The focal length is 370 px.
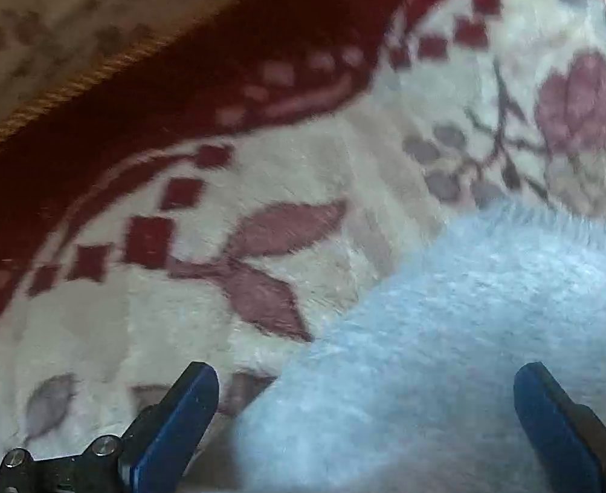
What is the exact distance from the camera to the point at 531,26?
199 mm

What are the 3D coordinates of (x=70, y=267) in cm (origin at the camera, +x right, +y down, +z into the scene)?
(-11.7, 0.9, 16.0)

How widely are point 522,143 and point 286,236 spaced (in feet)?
0.59

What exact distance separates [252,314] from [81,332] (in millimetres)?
80

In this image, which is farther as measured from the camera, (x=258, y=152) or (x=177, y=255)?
(x=258, y=152)

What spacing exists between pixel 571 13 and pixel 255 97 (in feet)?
0.83

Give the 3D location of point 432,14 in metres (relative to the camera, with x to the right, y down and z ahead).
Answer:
(0.087, -0.173, 0.223)

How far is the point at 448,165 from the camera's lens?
0.726 ft

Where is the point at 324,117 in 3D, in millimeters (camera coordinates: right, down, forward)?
(12, -84, 232)

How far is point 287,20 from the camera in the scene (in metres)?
0.25

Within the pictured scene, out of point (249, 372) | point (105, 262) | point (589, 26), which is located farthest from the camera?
point (589, 26)

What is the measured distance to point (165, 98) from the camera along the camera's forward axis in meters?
0.22

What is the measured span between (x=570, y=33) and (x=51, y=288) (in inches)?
14.48

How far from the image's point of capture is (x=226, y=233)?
0.18 metres

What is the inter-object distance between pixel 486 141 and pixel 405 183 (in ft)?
0.27

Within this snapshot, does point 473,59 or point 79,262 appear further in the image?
point 473,59

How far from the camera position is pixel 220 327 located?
0.494 feet

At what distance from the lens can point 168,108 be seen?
0.22m

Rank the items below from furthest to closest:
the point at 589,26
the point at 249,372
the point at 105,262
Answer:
the point at 589,26 → the point at 105,262 → the point at 249,372

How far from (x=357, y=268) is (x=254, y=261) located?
0.05 metres

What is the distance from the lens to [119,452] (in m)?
0.07

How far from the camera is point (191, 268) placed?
0.540 ft

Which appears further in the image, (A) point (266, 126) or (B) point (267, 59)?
(B) point (267, 59)
